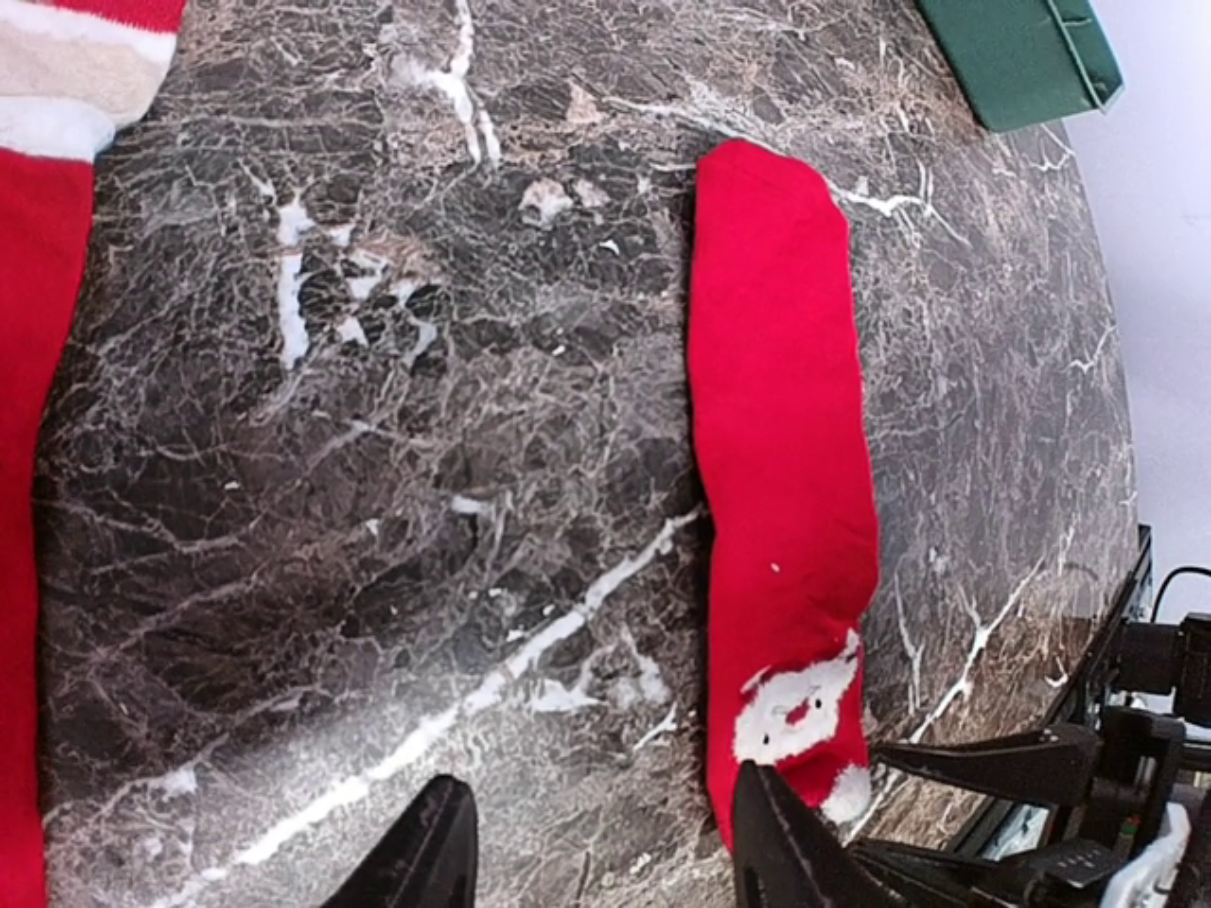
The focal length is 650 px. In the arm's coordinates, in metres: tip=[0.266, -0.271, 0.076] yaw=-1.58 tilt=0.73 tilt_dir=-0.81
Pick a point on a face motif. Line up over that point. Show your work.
Face motif: at (791, 708)
Spot straight below the gripper: (453, 692)
Gap right in the image: about 0.107 m
Gap up in the image: about -0.024 m
Image right, in the arm's axes = (cos(yaw), sin(yaw)) = (cos(-1.58), sin(-1.58)) = (-0.009, -1.000)
Image up, in the arm's axes = (-sin(yaw), cos(yaw)) = (1.000, -0.009)
Move = gap right * image right + gap up * image up = 0.107 * (-0.009, -1.000) + (-0.024) * (1.000, -0.009) = (-0.025, -0.107) m
Target = tip + move = (0.266, -0.271) + (-0.025, -0.107) = (0.241, -0.378) m
Length of the move = sqrt((-0.025)^2 + (-0.107)^2) = 0.110 m
Already lined up (within 0.02 m)? 0.110 >= 0.02, so no
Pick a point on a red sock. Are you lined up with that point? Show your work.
Red sock: at (776, 373)
Spot straight below the gripper: (453, 692)
Gap right in the image: about 0.100 m
Gap up in the image: about 0.083 m
Image right, in the arm's axes = (cos(yaw), sin(yaw)) = (cos(-1.58), sin(-1.58)) = (-0.009, -1.000)
Image up, in the arm's axes = (-sin(yaw), cos(yaw)) = (1.000, -0.009)
Move = gap right * image right + gap up * image up = 0.100 * (-0.009, -1.000) + 0.083 * (1.000, -0.009) = (0.082, -0.101) m
Target = tip + move = (0.266, -0.271) + (0.082, -0.101) = (0.348, -0.372) m
Length of the move = sqrt(0.082^2 + (-0.101)^2) = 0.130 m
Lined up (within 0.02 m)? 0.130 >= 0.02, so no
